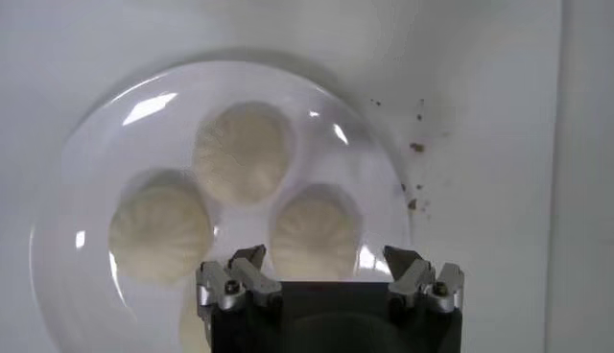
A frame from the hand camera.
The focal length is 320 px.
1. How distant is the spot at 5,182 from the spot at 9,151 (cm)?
2.7
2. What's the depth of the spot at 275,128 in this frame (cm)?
27.8
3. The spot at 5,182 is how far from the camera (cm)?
26.5
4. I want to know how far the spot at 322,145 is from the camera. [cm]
28.3
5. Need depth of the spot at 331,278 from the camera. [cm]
28.9
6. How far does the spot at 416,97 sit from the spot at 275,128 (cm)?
13.6
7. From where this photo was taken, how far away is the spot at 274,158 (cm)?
28.0
